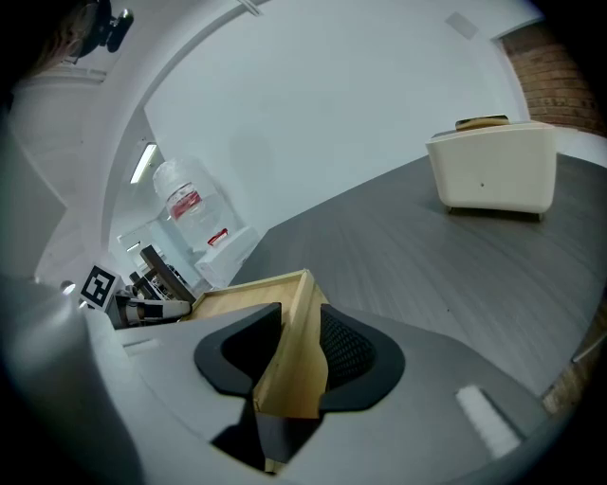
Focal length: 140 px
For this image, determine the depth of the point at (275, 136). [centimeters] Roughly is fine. Somewhere near 58 centimeters.
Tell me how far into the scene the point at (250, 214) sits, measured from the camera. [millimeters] Maybe 776 millimeters.
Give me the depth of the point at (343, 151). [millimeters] Estimated at 584 millimeters.
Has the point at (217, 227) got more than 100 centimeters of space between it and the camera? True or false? False.
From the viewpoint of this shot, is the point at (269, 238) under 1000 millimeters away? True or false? True.
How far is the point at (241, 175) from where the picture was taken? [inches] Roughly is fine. 27 inches.
